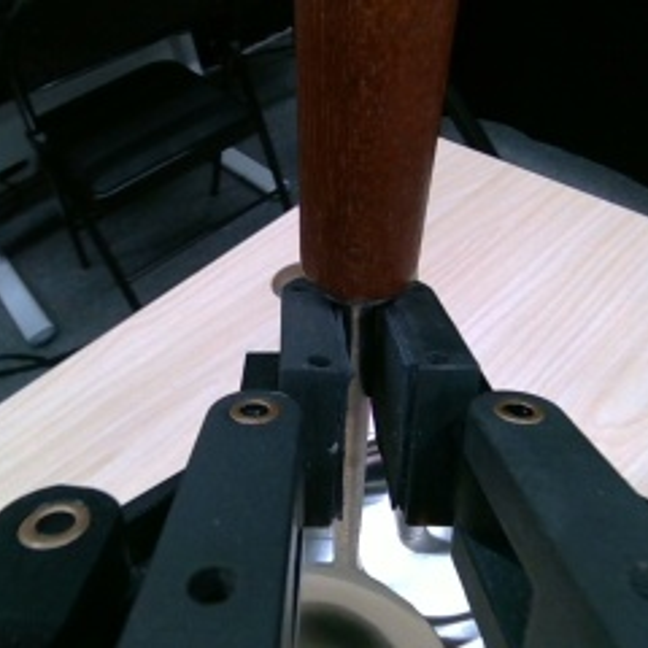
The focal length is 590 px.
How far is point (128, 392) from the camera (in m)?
0.461
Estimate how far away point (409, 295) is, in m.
0.099
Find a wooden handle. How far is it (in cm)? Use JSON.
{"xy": [373, 44], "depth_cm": 7.4}
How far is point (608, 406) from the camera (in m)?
0.390
